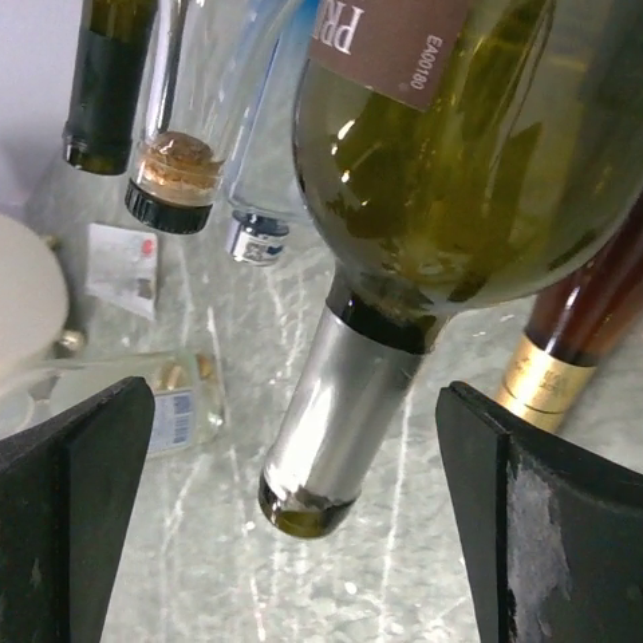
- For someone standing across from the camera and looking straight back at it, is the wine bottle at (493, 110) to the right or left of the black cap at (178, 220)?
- left
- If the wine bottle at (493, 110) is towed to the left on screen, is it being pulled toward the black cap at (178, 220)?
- yes
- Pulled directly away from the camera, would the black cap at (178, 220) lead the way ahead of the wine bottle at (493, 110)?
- yes
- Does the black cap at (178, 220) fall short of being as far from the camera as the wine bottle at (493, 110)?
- no
